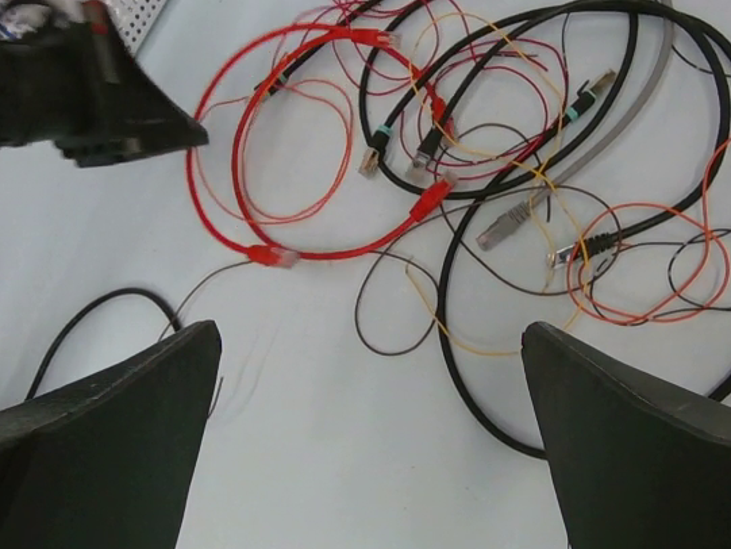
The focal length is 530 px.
* **d(the surface at (696,350), the surface at (268,219)):** 33.8 cm.
* **lens-to-surface at (181,223) distance:** 50.5 cm.
* **farther from camera (the surface at (599,49) vs the surface at (696,350)):** The surface at (599,49).
* **est. distance the surface at (411,344) to the surface at (226,494):** 18.6 cm.
